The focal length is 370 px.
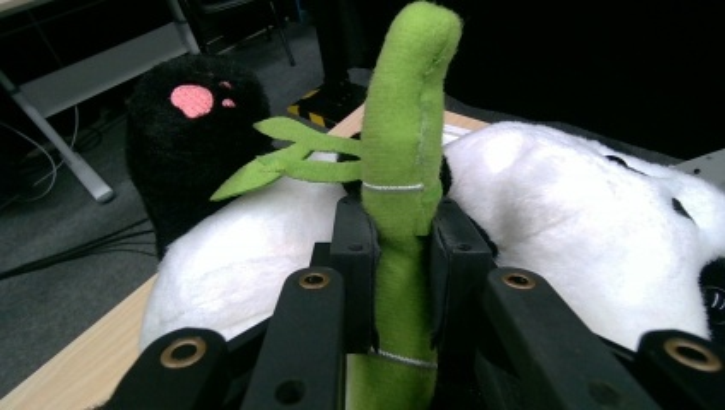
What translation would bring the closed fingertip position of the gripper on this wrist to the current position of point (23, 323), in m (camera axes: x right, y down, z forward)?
(-1.077, 0.372, 1.050)

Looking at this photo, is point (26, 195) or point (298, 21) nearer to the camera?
point (26, 195)

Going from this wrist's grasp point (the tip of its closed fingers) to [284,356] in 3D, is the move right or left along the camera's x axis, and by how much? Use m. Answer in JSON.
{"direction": "left", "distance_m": 0.022}

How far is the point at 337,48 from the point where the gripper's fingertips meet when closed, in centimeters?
165.9

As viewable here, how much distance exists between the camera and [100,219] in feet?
4.783

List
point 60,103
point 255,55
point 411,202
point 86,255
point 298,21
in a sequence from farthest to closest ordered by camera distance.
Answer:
1. point 298,21
2. point 255,55
3. point 60,103
4. point 86,255
5. point 411,202

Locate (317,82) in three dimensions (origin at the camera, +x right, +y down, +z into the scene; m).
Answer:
(-0.239, -0.668, 2.035)

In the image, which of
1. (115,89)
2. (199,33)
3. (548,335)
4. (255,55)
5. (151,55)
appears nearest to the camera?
(548,335)

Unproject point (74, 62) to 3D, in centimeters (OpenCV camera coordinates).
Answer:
(-133.0, -66.0, 170.5)

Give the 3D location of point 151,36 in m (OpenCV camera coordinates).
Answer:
(-1.002, -0.803, 1.758)

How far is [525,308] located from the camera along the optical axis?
6.2cm

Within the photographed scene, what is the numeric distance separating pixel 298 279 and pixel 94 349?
451 mm

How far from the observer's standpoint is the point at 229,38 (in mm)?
2432

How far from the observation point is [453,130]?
1.882 ft

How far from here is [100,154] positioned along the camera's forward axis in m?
1.768

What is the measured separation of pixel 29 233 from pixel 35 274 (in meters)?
0.250

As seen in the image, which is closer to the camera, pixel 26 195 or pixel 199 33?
pixel 26 195

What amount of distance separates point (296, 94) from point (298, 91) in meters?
0.037

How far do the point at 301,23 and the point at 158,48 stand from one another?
119.2 centimetres

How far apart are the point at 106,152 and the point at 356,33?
1312 mm

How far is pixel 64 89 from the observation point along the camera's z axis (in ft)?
5.191

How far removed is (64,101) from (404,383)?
6.728 ft

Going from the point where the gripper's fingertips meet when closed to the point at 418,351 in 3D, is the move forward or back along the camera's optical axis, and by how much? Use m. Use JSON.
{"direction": "back", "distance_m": 0.026}

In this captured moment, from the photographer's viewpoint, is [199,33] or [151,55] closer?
[151,55]

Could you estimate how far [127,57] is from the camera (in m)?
1.712

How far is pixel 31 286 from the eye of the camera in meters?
1.261

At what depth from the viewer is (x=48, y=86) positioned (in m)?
1.543
